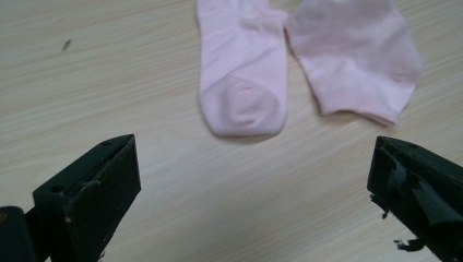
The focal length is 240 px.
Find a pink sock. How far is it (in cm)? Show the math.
Location: (244, 49)
Edge pixels: (201, 67), (286, 67)
Size in pixels = 286 - 201 = 85 px
True size ~ 7.6 cm
Depth = focal length * true size / size in pixels = 240 * 7.6 / 85 = 21.5 cm
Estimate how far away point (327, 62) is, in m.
0.22
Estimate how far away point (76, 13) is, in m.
0.25
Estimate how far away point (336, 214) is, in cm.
15.6
